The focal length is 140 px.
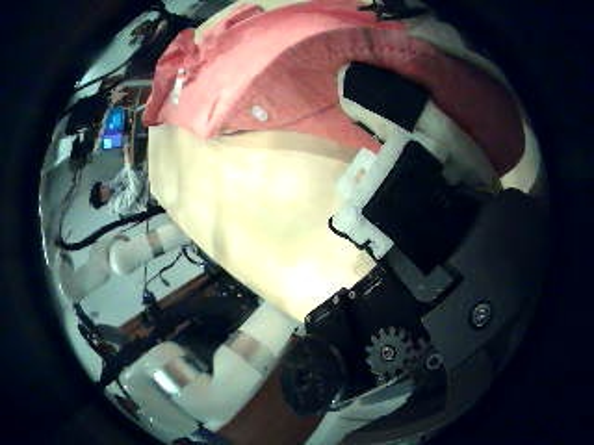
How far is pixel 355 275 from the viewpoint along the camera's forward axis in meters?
0.152

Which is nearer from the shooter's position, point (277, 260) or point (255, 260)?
point (277, 260)

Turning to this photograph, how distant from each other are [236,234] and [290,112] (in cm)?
20.3

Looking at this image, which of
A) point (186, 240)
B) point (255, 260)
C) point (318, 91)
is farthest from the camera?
point (186, 240)

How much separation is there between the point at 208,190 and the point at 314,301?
0.269 meters

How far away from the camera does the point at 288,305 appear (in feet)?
0.765

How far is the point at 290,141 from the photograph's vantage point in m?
0.140

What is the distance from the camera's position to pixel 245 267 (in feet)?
0.841

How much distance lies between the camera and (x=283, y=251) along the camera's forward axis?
19.4 cm

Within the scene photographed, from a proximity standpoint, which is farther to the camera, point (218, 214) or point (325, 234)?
point (218, 214)

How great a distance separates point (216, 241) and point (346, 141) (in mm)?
301

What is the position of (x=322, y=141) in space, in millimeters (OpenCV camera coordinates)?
(29, -75, 125)

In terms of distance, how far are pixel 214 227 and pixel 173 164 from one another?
241mm

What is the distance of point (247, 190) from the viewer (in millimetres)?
190

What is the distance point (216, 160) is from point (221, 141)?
33mm

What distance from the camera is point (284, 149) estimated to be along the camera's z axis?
145mm

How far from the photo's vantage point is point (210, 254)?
0.323m

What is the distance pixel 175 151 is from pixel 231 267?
33.5 cm

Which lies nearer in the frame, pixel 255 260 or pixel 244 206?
pixel 244 206

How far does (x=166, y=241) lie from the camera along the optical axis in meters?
0.368

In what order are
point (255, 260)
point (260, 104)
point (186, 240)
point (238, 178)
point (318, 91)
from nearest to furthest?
1. point (318, 91)
2. point (260, 104)
3. point (238, 178)
4. point (255, 260)
5. point (186, 240)

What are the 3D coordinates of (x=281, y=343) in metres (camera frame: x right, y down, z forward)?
(-0.022, 0.245, 0.214)

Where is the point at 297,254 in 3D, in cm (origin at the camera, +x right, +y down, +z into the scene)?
(0.7, 4.9, 18.4)
